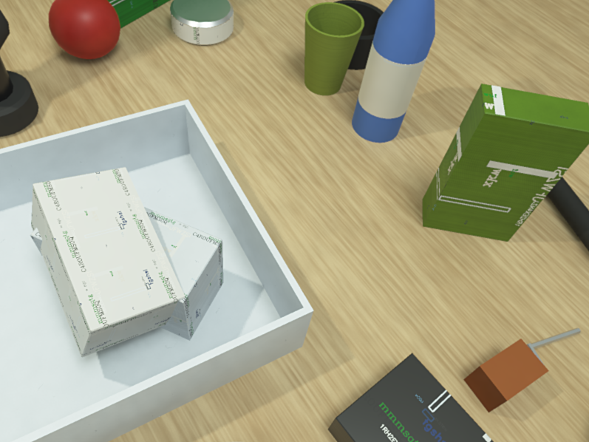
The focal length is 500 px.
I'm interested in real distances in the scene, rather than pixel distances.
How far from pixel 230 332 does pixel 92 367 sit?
4.64 inches

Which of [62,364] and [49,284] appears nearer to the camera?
[62,364]

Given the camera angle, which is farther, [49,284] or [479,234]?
[479,234]

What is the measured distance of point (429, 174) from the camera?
58.6 centimetres

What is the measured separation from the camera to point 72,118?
1.897ft

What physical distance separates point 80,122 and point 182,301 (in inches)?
12.30

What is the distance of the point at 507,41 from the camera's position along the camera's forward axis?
76.5 centimetres

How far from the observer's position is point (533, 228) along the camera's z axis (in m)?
0.555

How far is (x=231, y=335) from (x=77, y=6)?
0.427 metres

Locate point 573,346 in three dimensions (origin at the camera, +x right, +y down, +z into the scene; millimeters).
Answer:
(266, 120, 475)

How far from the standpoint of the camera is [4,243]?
0.472 metres

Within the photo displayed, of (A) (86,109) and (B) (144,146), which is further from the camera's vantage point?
(A) (86,109)

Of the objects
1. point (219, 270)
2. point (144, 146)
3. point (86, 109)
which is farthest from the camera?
point (86, 109)

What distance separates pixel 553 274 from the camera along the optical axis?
521mm

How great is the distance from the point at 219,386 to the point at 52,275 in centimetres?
16.2

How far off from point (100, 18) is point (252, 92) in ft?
0.646

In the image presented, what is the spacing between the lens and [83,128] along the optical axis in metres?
0.470

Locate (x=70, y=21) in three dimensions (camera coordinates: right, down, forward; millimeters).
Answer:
(-261, -233, 581)

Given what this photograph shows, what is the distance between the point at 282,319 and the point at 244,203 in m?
0.114

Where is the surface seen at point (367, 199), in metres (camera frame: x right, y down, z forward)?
(0.081, -0.023, 0.554)

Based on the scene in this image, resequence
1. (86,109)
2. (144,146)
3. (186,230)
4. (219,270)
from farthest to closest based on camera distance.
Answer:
1. (86,109)
2. (144,146)
3. (219,270)
4. (186,230)

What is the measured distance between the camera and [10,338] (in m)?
0.422

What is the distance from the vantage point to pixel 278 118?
0.614m
